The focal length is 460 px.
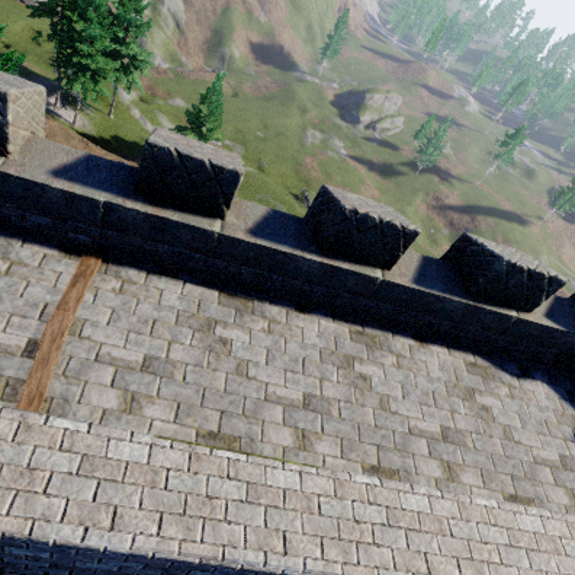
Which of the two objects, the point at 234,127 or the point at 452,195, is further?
the point at 452,195

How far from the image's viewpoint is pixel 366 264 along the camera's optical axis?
7.51m

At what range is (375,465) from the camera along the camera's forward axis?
6511mm

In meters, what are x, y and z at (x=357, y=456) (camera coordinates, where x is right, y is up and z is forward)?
(0.95, -2.27, 6.48)

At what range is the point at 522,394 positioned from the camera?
862 cm

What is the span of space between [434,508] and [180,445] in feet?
9.32

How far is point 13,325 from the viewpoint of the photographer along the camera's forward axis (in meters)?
5.71

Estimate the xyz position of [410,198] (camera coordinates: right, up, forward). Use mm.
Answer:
(19583, 14522, 74211)

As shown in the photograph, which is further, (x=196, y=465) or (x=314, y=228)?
(x=314, y=228)

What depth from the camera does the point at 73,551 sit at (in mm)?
3907

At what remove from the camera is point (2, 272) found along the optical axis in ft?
20.1

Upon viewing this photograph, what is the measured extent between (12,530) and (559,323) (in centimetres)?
872

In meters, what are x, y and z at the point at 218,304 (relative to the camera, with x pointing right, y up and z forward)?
(-1.08, -0.24, 7.22)

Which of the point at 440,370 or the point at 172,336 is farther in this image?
the point at 440,370

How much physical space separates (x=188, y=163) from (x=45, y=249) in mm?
2473

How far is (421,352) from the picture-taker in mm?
8273

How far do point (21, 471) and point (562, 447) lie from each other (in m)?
8.10

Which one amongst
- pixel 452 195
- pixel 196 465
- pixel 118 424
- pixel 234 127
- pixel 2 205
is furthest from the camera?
pixel 452 195

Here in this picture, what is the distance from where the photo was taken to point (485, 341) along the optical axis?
8778 millimetres

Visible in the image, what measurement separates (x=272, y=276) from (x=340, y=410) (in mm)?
2246

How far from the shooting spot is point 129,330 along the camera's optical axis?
632 cm

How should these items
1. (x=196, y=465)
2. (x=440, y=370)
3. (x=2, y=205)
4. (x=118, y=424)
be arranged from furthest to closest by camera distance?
(x=440, y=370)
(x=2, y=205)
(x=118, y=424)
(x=196, y=465)

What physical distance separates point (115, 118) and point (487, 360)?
1882 inches
